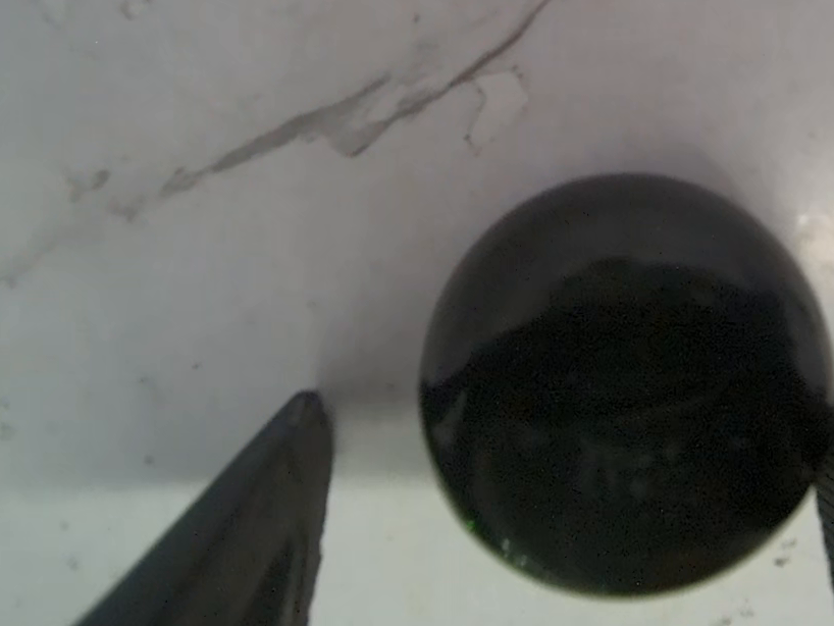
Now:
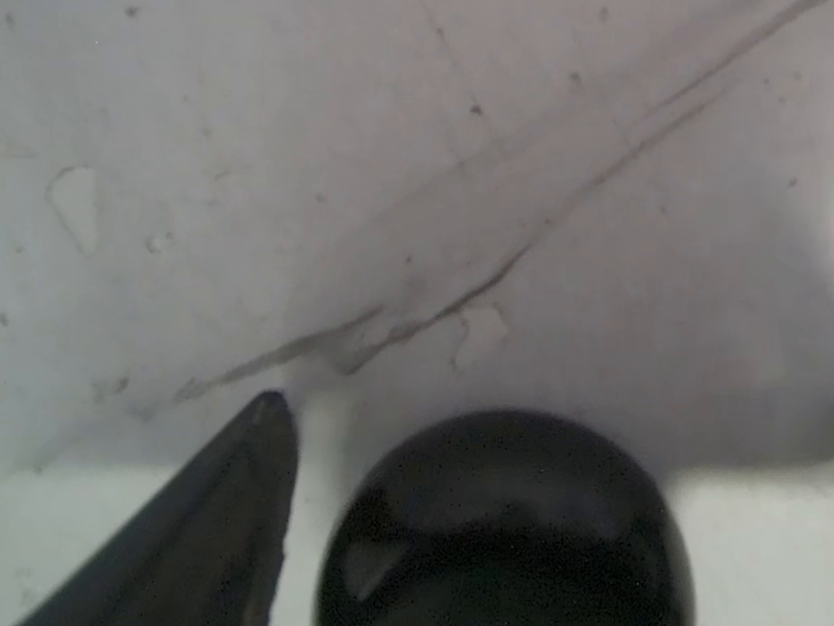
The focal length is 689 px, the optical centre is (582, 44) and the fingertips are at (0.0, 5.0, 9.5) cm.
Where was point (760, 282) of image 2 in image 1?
[802, 33]
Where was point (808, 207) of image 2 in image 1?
out of view
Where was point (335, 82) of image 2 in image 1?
out of view
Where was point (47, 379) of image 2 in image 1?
[17, 176]
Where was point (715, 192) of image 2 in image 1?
out of view
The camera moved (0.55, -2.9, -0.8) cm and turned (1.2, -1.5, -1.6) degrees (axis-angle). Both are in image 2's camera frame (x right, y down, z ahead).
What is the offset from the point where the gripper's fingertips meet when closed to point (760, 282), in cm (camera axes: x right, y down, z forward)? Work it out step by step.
Match in image 1: (802, 33)
Lens distortion: small
Without the rotation = (802, 33) rotated by (-1.2, 1.5, 1.6) degrees = (822, 54)
Disparity in y = 54 - 282 = -228 px
Pixels from centre = 54 - 44 = 10 px
Depth = (focal length · move down - pixels from centre · move ahead) / disparity = (689 · (-2.9) - 10 · (-0.8)) / (-228) = (-1998.1 - (-8)) / (-228) = -1990.1 / (-228) = 8.7 cm
Right of the camera ≈ 2.3 cm
Down from the camera ≈ 2.8 cm
Offset = (right, down, depth) - fingertips = (2.3, 2.8, 8.7) - (0.0, 5.0, 9.5) = (2.3, -2.2, -0.8) cm
Would the fingertips close on that exact spot? no
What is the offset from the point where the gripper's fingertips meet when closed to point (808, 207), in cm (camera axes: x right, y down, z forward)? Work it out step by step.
Match in image 1: out of view, so can't triangulate
Depth by eye ≈ 9.1 cm
Right of the camera ≈ 3.0 cm
Down from the camera ≈ 2.0 cm
Offset = (right, down, depth) - fingertips = (3.0, 2.0, 9.1) - (0.0, 5.0, 9.5) = (3.0, -3.0, -0.4) cm
Would the fingertips close on that exact spot? no
